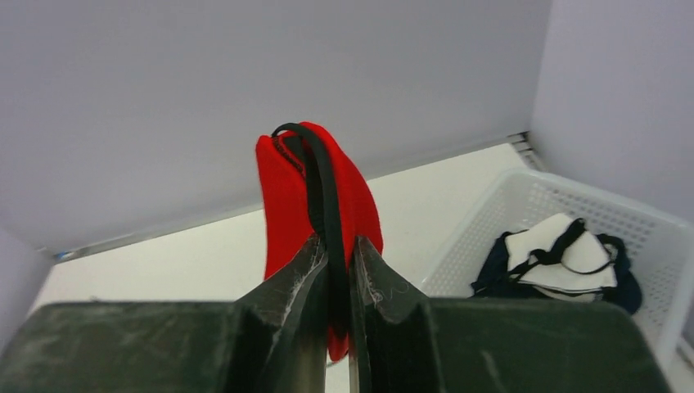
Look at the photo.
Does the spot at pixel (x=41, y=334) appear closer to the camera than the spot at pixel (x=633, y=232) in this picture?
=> Yes
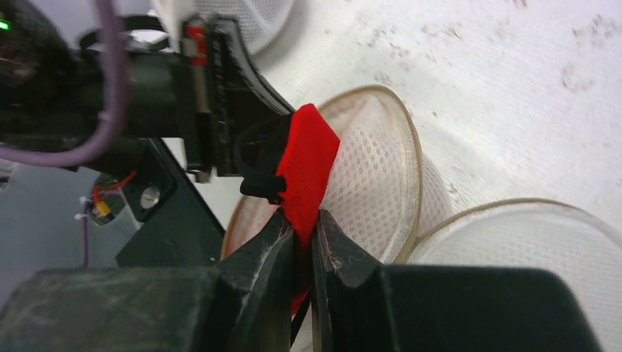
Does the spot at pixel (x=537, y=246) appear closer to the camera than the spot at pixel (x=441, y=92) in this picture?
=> Yes
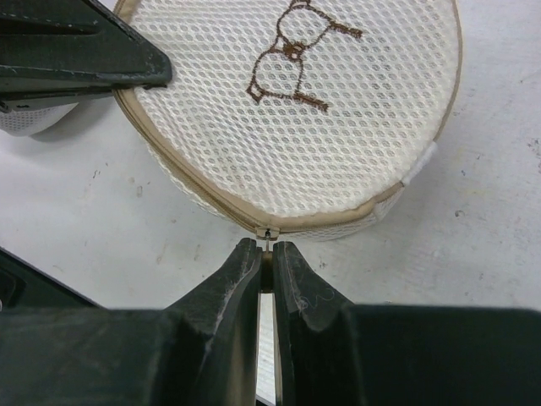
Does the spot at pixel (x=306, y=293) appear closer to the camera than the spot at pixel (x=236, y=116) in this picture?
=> Yes
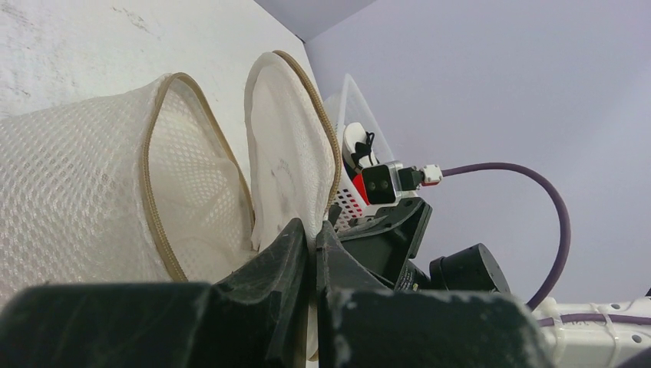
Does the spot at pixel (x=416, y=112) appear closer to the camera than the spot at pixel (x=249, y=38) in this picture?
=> No
